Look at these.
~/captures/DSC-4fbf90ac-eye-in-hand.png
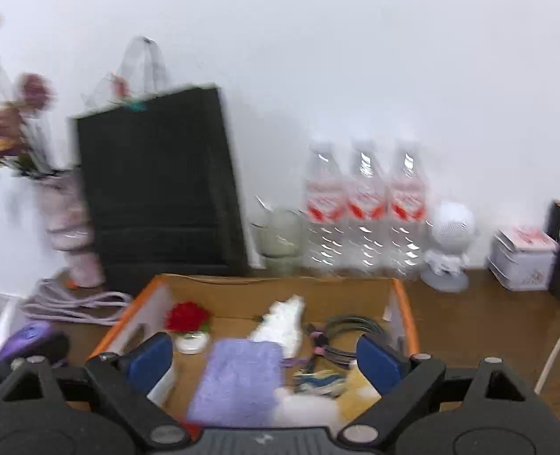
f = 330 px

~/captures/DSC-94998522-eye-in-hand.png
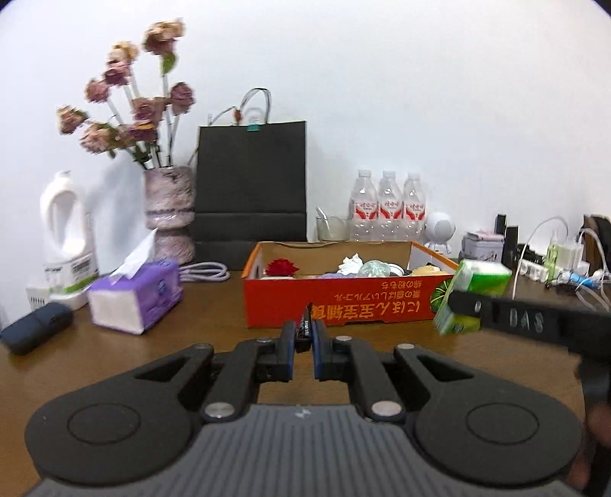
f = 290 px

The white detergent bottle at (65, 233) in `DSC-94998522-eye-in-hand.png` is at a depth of 37.3 centimetres.
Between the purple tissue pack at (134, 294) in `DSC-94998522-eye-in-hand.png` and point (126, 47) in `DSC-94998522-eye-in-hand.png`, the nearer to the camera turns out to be the purple tissue pack at (134, 294) in `DSC-94998522-eye-in-hand.png`.
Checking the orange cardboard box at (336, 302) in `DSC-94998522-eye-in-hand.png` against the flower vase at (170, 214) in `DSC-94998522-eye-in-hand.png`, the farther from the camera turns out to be the flower vase.
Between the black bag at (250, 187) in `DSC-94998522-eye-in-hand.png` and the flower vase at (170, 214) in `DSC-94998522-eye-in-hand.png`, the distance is 19.7 centimetres.
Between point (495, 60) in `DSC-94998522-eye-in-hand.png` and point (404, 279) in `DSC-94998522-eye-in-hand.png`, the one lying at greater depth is point (495, 60) in `DSC-94998522-eye-in-hand.png`.
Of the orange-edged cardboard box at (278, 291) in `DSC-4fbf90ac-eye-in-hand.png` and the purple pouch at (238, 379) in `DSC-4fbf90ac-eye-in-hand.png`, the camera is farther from the orange-edged cardboard box.
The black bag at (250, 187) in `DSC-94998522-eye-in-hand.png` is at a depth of 58.4 centimetres.
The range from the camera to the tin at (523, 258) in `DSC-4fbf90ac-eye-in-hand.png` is 41.2 centimetres.
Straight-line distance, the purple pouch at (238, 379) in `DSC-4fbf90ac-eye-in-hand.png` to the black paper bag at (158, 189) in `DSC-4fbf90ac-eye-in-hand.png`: 28.4 centimetres.
